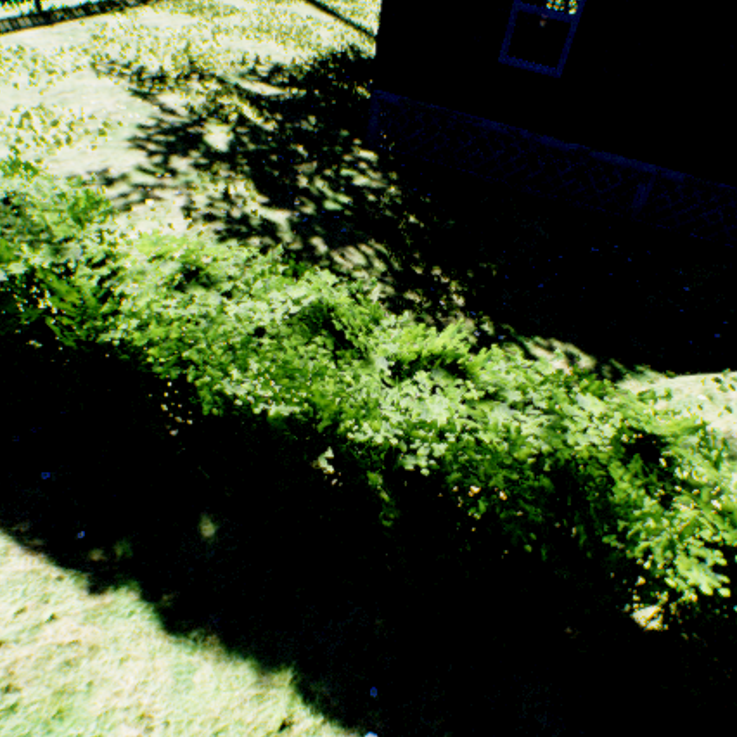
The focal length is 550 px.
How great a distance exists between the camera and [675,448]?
3231 mm

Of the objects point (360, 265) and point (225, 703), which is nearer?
point (225, 703)

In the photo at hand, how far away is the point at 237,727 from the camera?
3.31 m

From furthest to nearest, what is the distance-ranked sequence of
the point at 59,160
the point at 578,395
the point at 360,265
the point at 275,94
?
the point at 275,94
the point at 59,160
the point at 360,265
the point at 578,395

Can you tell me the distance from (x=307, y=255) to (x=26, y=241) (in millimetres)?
3782

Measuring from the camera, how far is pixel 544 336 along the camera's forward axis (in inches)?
271

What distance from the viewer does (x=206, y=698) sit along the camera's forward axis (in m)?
3.42

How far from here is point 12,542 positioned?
3.98 metres

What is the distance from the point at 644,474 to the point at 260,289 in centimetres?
286

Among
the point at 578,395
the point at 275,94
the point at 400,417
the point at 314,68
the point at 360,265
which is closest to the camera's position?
the point at 400,417

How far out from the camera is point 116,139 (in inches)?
367

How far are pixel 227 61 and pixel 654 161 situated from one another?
989 cm

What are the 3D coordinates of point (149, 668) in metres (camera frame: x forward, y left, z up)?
(3.42, 1.32, -1.82)

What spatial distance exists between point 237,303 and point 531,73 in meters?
7.40

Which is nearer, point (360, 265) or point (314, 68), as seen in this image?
point (360, 265)

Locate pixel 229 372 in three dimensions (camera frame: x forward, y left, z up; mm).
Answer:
(3461, 849, -24)

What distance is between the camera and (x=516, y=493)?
300cm

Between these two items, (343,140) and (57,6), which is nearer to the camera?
(343,140)

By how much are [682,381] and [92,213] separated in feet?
20.7

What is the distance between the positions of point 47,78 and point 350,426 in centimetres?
1125

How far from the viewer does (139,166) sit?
8.71 meters

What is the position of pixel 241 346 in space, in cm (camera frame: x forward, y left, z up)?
(354, 79, 14)

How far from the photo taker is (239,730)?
3.30 m
